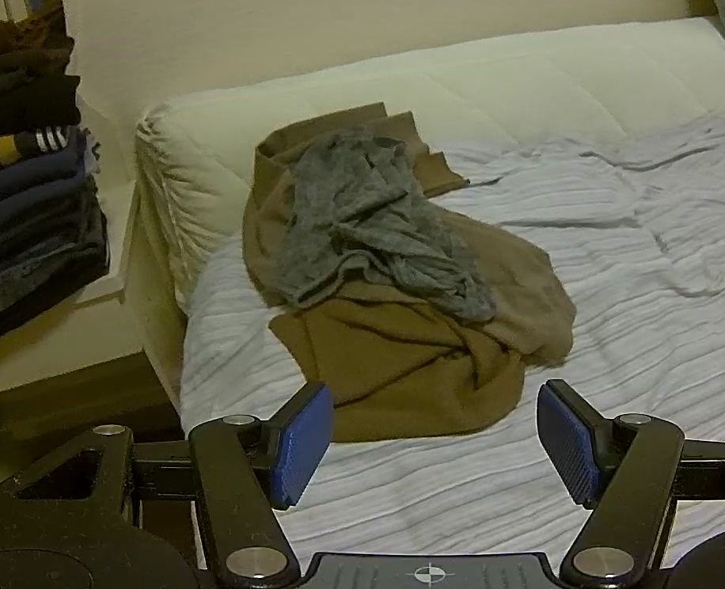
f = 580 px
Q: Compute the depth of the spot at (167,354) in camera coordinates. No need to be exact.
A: It's roughly 40 in from the lens.
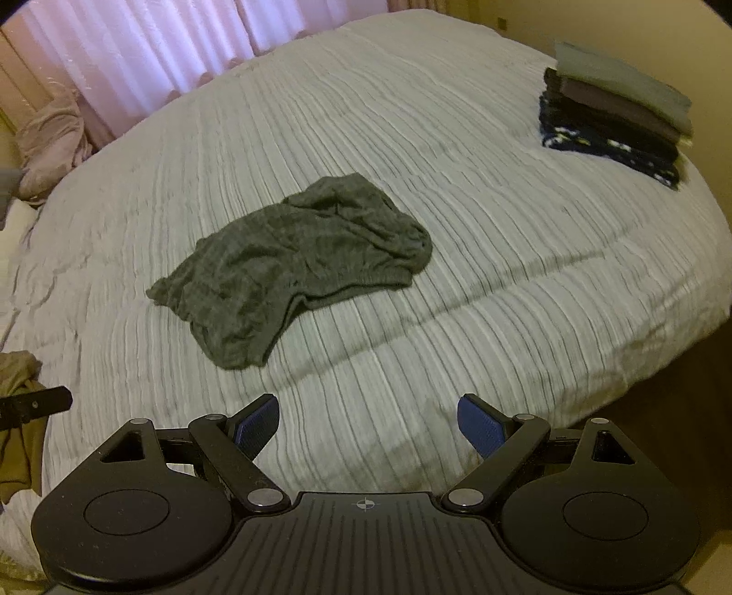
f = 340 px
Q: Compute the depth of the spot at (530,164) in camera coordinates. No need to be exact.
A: It's roughly 20 in from the lens.
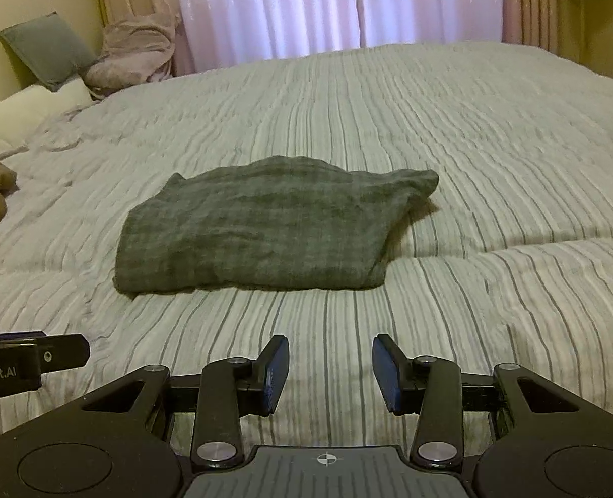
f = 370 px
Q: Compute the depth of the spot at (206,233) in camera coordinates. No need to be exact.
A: It's roughly 13 in from the lens.
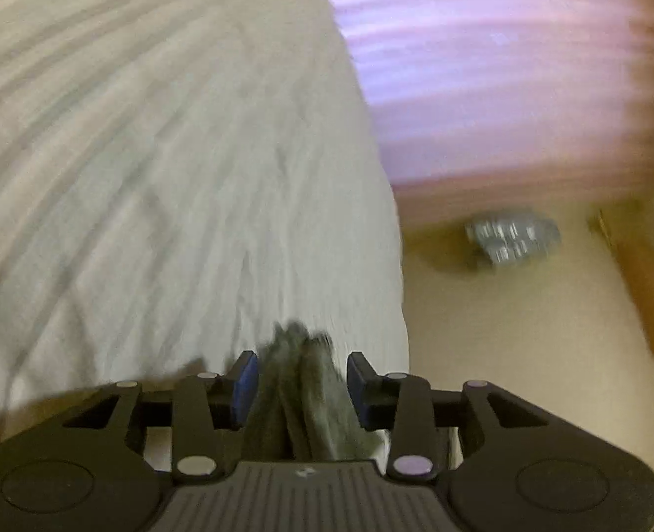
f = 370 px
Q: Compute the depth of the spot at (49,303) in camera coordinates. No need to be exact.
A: It's roughly 4 in from the lens.
